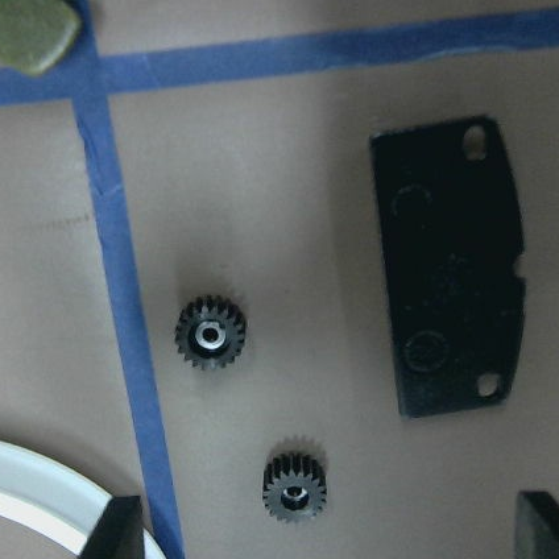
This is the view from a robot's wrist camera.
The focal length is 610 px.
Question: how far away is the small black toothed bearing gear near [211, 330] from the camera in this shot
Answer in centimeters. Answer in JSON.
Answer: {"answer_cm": 19.0}

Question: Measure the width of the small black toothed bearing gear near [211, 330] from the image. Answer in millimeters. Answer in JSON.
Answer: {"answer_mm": 21}

